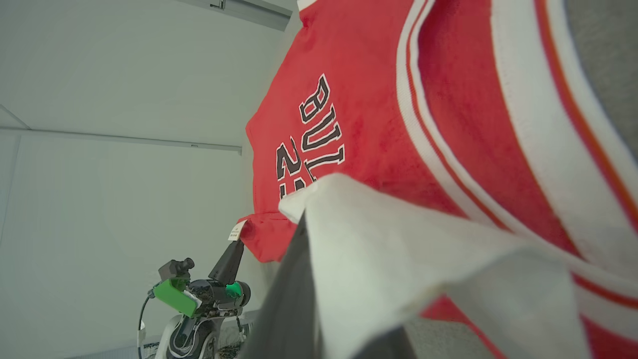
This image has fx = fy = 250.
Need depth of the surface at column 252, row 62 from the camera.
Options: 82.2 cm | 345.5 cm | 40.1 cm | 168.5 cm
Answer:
82.2 cm
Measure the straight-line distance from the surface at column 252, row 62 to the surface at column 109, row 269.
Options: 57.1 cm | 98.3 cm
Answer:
98.3 cm
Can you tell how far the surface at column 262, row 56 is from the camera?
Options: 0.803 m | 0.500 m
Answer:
0.803 m
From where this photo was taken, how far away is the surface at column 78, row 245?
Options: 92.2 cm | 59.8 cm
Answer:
92.2 cm
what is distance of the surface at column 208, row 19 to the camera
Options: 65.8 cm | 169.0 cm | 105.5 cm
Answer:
65.8 cm
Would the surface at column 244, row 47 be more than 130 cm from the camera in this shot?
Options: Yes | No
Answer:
No
